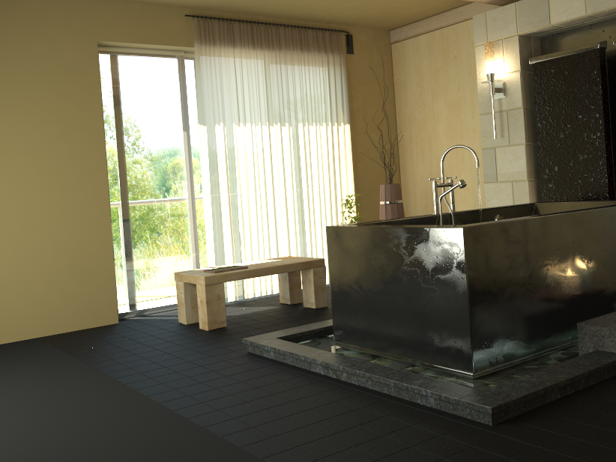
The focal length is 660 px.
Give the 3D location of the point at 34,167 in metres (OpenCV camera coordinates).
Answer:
(-2.10, -0.49, 5.04)

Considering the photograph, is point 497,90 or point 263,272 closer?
point 263,272

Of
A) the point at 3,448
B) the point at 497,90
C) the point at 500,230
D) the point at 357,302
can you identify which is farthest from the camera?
the point at 497,90

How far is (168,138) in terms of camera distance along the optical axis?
588cm

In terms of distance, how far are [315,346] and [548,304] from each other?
1.39 m

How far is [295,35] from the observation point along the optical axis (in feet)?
21.1

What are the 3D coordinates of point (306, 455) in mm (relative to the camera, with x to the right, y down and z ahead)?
(-5, 829, 2499)

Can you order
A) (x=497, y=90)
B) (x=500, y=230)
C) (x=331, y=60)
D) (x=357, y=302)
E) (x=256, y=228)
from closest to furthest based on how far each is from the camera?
(x=500, y=230) < (x=357, y=302) < (x=497, y=90) < (x=256, y=228) < (x=331, y=60)

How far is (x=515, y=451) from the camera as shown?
2.41 meters

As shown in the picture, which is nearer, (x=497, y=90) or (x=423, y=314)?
(x=423, y=314)

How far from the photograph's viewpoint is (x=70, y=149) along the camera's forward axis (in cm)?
520

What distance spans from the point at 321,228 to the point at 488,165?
173cm

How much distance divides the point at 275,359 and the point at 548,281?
5.19ft

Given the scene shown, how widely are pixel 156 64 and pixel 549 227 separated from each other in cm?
374

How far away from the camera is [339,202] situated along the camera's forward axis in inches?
267

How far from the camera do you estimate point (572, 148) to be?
17.4 feet

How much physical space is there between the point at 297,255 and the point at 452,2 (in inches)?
112

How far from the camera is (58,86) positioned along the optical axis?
5137 millimetres

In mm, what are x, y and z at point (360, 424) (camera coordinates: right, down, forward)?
(217, 795, 2785)

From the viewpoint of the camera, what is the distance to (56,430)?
296 cm

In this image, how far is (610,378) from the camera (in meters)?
3.16

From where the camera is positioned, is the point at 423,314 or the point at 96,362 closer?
the point at 423,314

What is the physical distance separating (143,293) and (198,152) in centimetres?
137
